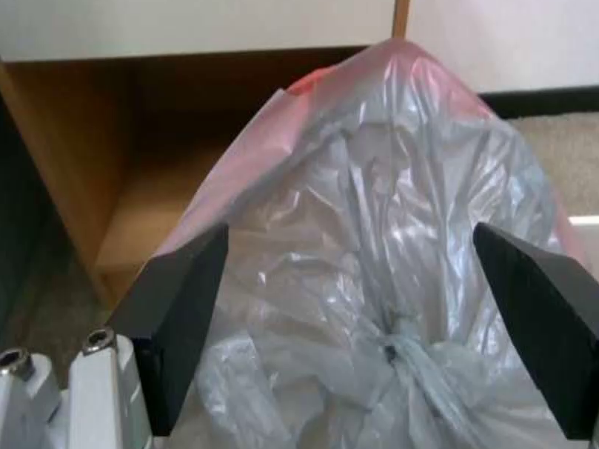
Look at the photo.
Seen from the camera, the point at (x=118, y=283) lies at a depth of 50.8 cm.
Along the camera's viewing axis, the point at (x=24, y=91) is 36.6 cm out.
In camera coordinates, the point at (x=315, y=41) has a depth of 34.4 cm.
The point at (x=338, y=24) is at a depth of 33.6 cm.
The direct distance between the point at (x=118, y=283) and the point at (x=338, y=24) works out to 39.0 cm.
Of the point at (x=402, y=6) and the point at (x=424, y=27), the camera is farther from the point at (x=424, y=27).
